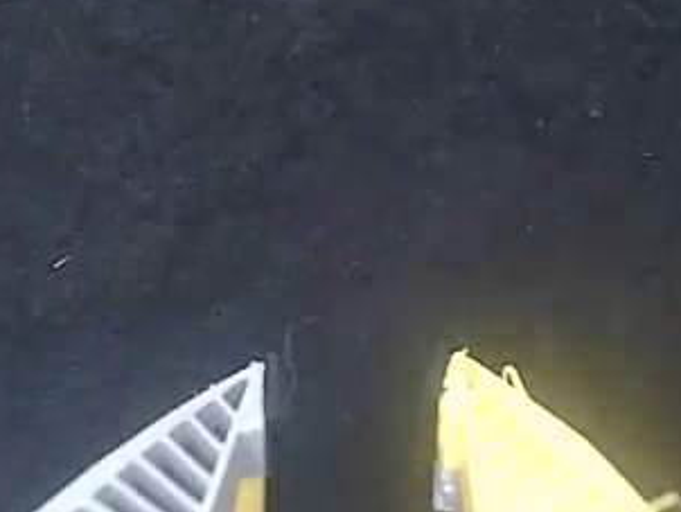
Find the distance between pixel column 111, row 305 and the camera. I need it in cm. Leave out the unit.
18.1
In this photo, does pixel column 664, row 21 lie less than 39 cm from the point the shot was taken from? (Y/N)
Y
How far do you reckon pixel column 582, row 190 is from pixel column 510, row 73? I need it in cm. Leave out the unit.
2.7
